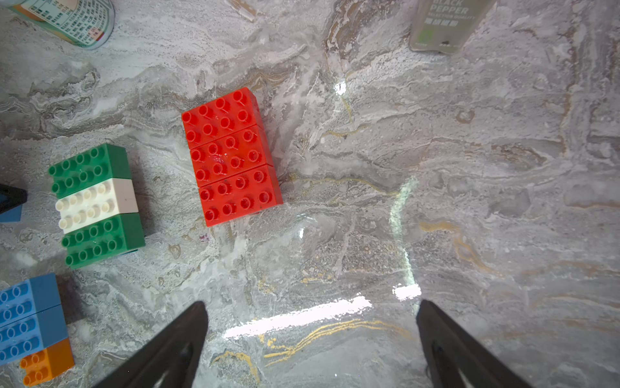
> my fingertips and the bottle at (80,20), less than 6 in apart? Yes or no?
no
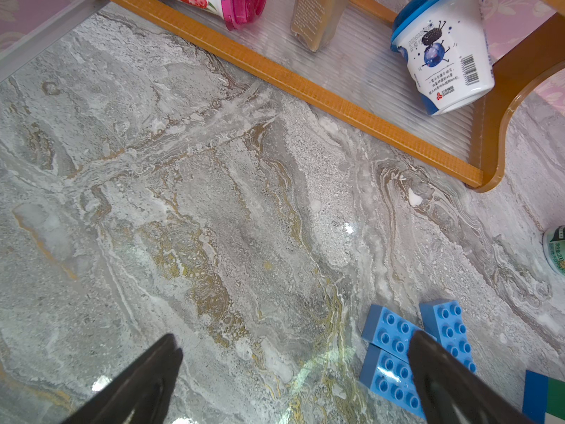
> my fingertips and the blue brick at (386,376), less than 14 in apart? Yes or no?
yes
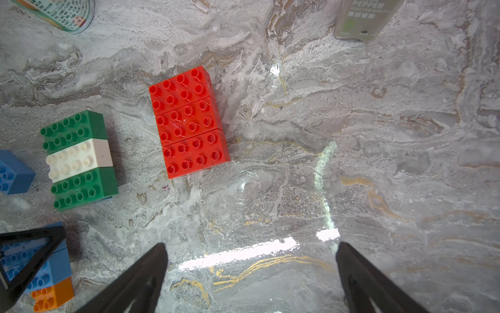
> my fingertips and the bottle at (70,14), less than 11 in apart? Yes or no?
no
